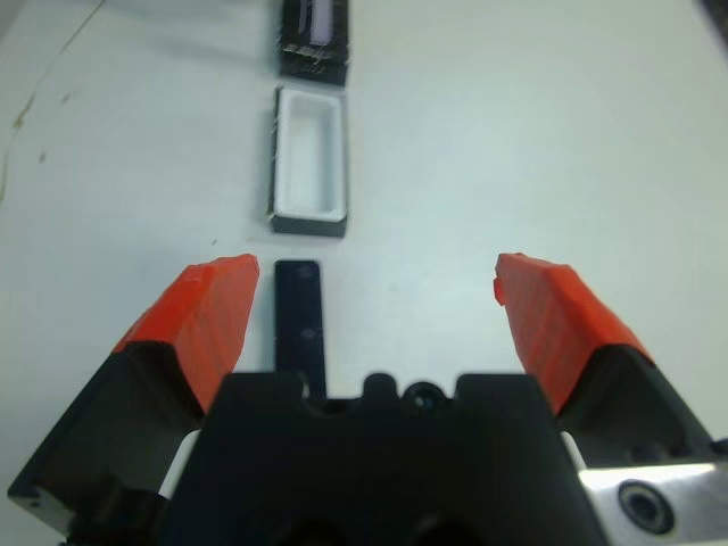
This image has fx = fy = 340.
**Does the width of the shallow white-walled box at x=309, y=188 exceed 7 cm?**
no

